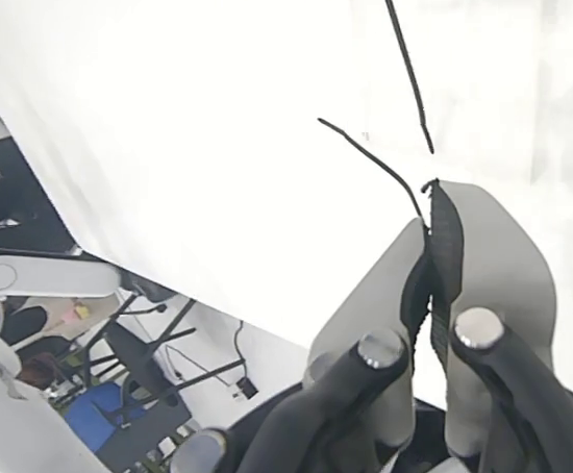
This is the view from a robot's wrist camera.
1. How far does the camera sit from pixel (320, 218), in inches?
11.9 inches
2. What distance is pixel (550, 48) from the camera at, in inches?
5.5 inches
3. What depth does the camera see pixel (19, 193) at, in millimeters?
2643 millimeters
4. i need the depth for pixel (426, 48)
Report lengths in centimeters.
18.1 centimeters
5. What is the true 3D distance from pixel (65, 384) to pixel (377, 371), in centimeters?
347.2 centimeters
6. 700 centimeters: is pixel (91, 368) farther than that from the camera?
No
